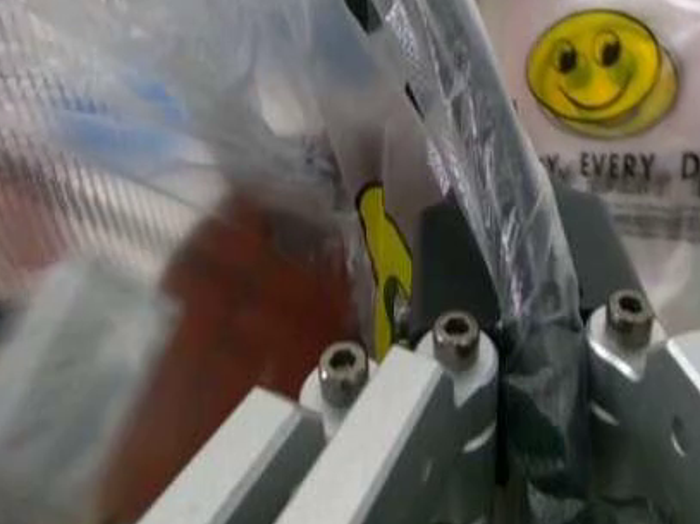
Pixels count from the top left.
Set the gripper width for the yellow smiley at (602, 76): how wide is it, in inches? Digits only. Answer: 3.5
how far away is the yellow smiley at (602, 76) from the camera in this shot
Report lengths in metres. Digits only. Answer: 0.392
